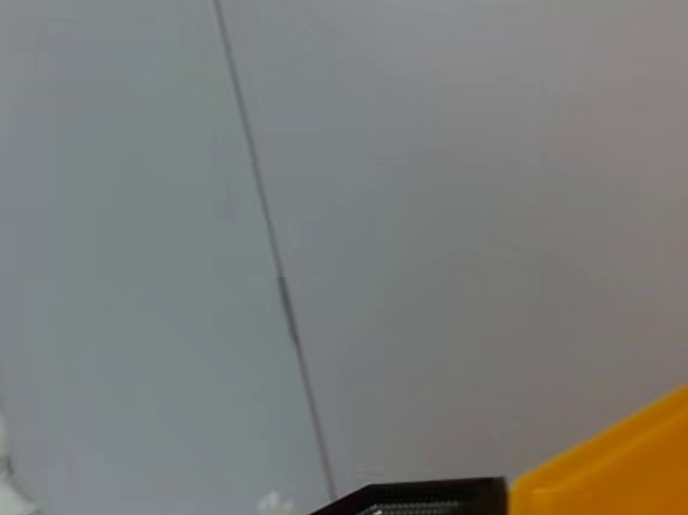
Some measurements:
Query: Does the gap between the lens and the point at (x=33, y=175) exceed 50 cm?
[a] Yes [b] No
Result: a
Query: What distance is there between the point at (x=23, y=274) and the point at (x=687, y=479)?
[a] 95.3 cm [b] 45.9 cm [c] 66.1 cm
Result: c
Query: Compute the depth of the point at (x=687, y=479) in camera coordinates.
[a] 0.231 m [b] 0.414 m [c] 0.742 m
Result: b
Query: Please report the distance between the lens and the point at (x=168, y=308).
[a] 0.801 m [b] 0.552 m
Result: a
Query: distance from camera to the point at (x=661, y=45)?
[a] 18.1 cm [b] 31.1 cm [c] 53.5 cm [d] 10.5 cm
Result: c
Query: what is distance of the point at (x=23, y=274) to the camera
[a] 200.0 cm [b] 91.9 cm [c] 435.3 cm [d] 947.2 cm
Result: b
